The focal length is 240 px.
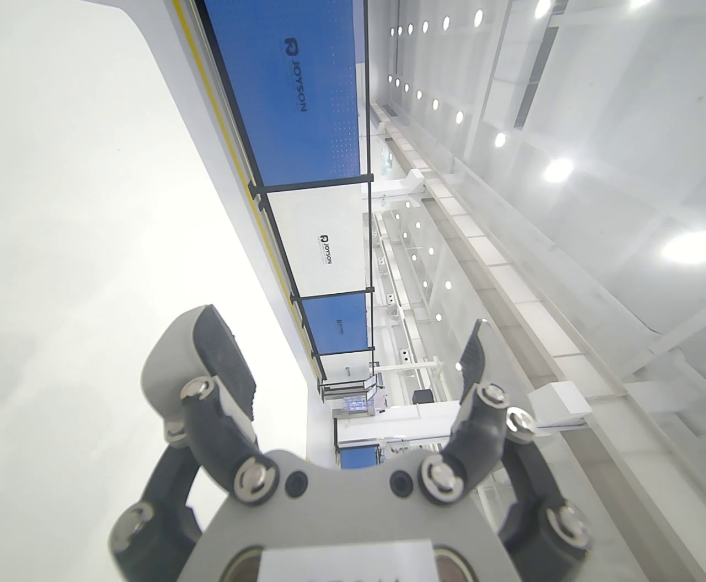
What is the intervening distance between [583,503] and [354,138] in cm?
441.2

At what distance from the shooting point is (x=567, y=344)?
137.02 inches

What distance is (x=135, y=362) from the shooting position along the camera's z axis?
0.207m

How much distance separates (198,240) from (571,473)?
14.648ft

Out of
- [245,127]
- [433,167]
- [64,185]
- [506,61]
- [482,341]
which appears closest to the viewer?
[482,341]

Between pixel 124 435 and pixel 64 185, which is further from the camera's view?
pixel 124 435

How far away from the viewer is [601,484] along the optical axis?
2.817 metres

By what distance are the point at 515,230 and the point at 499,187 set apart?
0.915 meters

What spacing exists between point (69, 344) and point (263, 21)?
165.9 centimetres

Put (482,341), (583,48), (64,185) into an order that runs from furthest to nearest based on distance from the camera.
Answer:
(583,48) > (64,185) > (482,341)

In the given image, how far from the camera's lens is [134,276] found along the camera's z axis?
0.206 m

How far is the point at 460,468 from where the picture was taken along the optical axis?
62 millimetres

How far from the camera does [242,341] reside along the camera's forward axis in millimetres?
415

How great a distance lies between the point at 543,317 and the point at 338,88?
4105mm

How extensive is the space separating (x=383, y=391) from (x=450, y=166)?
16.483 ft

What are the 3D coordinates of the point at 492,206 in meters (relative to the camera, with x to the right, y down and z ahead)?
(2.716, -1.678, 4.562)

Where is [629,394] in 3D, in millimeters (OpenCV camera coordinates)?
(3476, 1196, 3005)

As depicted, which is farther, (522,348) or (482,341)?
(522,348)

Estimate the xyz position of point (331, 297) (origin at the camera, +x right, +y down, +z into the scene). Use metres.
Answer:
(-0.135, 0.010, 2.344)

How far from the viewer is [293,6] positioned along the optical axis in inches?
44.50

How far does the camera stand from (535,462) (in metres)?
0.073

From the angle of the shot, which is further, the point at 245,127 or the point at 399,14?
the point at 399,14

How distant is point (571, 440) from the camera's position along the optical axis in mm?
3134
